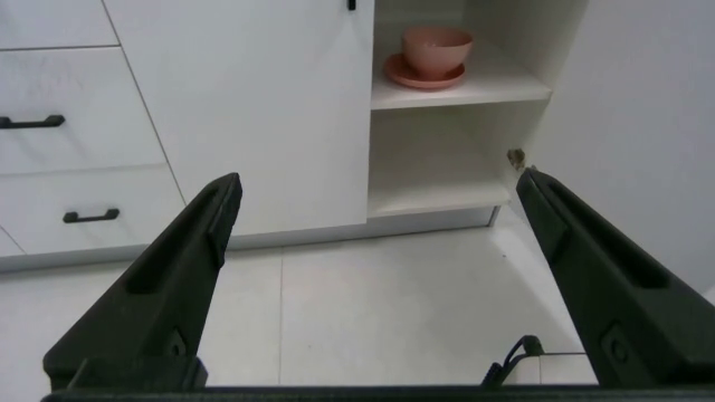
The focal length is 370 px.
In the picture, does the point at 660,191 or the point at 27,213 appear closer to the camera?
the point at 660,191

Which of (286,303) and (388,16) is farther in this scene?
(388,16)

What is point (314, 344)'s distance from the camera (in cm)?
74.5

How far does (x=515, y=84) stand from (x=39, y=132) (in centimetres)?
87.8

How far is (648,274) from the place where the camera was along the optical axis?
0.267 ft

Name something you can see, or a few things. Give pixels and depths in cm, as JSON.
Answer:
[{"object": "bowl", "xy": [437, 49], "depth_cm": 68.8}]

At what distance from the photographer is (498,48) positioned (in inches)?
34.32

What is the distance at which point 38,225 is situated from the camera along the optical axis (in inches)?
29.28

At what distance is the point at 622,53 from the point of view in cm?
57.1

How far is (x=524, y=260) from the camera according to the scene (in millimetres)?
897

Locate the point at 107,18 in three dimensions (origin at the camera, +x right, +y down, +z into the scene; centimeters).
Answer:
(-35.8, -27.3, 52.2)

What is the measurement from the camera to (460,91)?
71.6cm

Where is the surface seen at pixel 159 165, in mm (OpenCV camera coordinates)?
(-370, -78, 683)

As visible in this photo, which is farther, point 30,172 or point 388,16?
point 388,16

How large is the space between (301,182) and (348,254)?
248mm

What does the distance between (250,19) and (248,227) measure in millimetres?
422

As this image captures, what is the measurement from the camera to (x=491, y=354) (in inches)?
29.04

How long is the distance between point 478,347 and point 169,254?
30.37 inches
